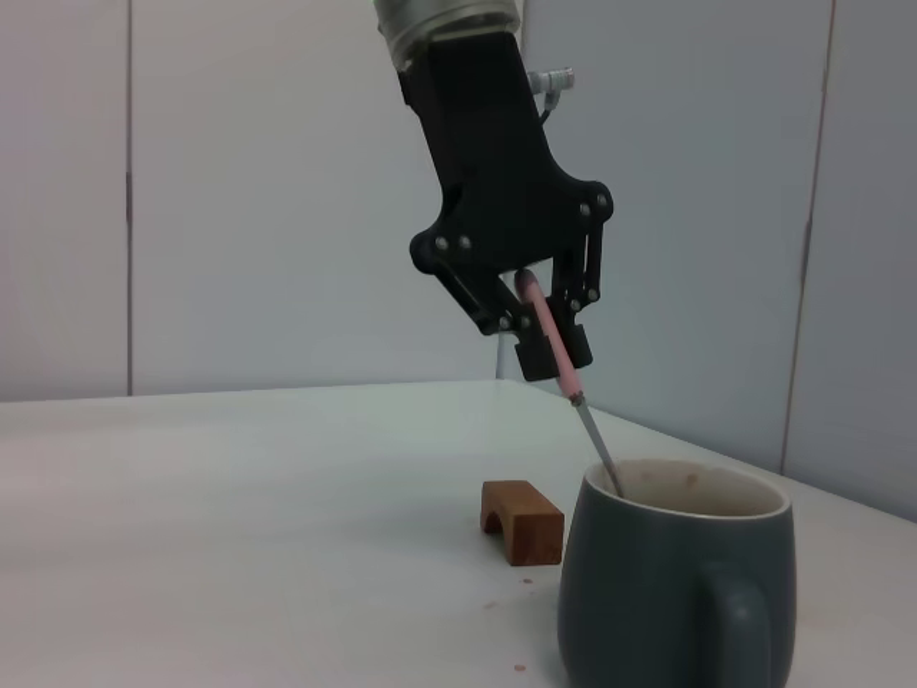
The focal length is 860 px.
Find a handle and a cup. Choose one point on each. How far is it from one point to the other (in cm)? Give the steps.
Handle: pixel (740, 658), depth ≈ 26.8 cm
Cup: pixel (679, 579), depth ≈ 29.4 cm
Offset across the image ≈ 2.0 cm
Depth offset = 29.4 − 26.8 = 2.6 cm
Distance = √(offset across the image² + depth offset²) = √(2.0² + 2.6²) = 3.3 cm
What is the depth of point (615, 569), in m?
0.308
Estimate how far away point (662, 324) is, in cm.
79.8
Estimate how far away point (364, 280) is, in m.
0.921
